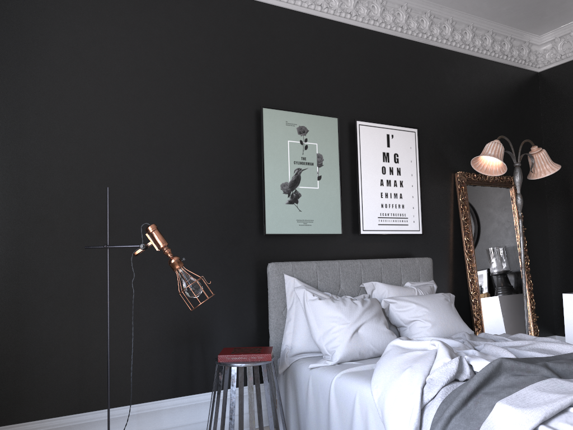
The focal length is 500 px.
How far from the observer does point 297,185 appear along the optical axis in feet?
13.9

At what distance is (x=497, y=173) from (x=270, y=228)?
220 centimetres

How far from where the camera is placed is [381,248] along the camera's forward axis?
4.70m

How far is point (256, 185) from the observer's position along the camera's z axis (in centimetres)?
410

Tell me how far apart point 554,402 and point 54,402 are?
2.93 metres

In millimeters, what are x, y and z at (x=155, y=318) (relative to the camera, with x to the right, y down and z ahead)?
(-958, 681, 3621)

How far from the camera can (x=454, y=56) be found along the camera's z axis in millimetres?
5383

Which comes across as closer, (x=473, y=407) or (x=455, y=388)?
(x=473, y=407)

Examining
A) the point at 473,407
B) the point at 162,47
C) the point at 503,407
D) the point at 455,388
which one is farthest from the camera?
the point at 162,47

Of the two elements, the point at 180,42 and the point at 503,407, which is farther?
the point at 180,42

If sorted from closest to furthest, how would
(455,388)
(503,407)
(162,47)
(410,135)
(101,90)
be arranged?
(503,407) < (455,388) < (101,90) < (162,47) < (410,135)

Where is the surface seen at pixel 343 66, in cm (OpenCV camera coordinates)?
(53, -147, 463)

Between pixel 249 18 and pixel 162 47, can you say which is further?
pixel 249 18

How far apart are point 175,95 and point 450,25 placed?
10.4 ft

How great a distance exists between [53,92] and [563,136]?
5.43 m

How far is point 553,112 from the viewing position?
593 cm

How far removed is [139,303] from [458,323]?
249cm

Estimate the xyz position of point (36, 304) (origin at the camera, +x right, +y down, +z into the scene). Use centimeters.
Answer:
(-164, 52, 325)

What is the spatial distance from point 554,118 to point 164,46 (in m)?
4.65

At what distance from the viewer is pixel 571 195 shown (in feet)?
18.8

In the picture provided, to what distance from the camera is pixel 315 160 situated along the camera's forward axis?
14.3ft

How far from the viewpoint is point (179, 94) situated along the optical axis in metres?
3.84

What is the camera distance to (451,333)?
392 centimetres
